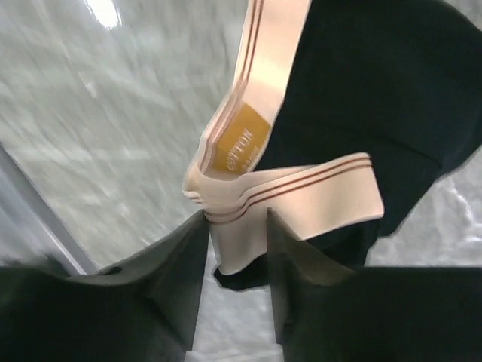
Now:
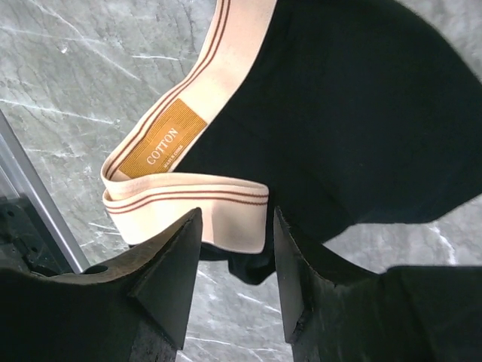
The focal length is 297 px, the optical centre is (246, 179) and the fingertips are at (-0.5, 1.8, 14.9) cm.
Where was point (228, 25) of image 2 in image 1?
[260, 34]
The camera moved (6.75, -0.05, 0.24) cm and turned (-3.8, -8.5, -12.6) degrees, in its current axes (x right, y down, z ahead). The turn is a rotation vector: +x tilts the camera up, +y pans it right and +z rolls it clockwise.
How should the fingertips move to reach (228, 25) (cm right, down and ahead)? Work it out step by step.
Same point in image 1: (260, 34)
Lens distortion: small
Without the rotation = (260, 34) rotated by (3.8, 8.5, 12.6) degrees = (342, 17)
Parallax in x = 342 − 228 = 114 px
Pixels from centre = 342 − 246 = 96 px
Depth = (focal length × move right − pixels from centre × move ahead) / parallax = (297 × 6.75 − 96 × 0.24) / 114 = (2004.75 − 23.04) / 114 = 1981.71 / 114 = 17.4 cm
Right of the camera = (x − centre x) × depth / focal length = (228 − 246) × 17.4 / 297 = -1.1 cm
Down from the camera = (y − centre y) × depth / focal length = (25 − 179) × 17.4 / 297 = -9.0 cm
Offset = (right, down, depth) − fingertips = (-1.1, -9.0, 17.4) − (-0.5, 1.8, 14.9) = (-0.6, -10.8, 2.5) cm
Between the fingers? no
